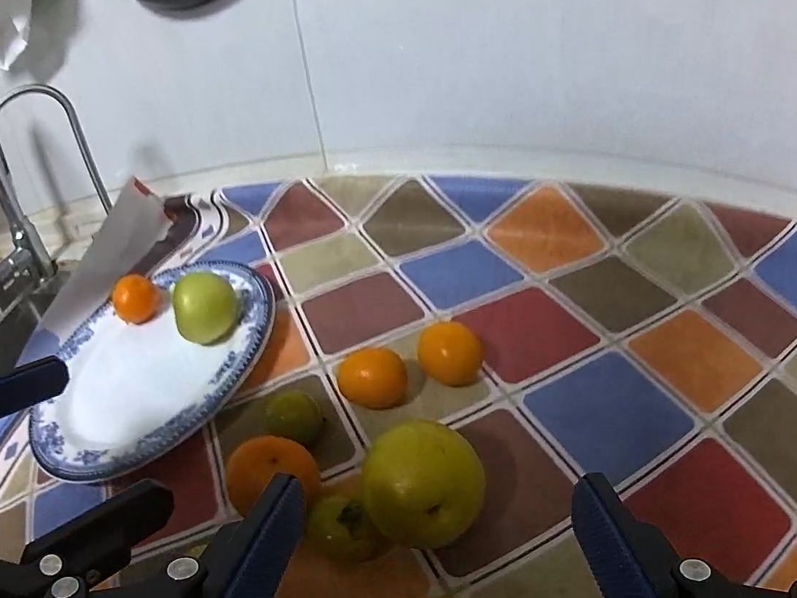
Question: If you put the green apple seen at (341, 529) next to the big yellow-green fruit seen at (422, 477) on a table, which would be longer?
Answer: big yellow-green fruit

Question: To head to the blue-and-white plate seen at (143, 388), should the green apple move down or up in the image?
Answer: up

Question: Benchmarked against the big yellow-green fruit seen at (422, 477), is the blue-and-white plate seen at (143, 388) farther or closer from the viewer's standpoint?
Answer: farther

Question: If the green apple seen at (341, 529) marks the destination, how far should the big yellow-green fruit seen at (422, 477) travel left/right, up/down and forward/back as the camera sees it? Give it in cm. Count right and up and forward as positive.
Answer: [-3.1, -2.4, 0.8]

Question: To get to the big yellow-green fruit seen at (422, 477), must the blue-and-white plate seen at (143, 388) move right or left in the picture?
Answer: right

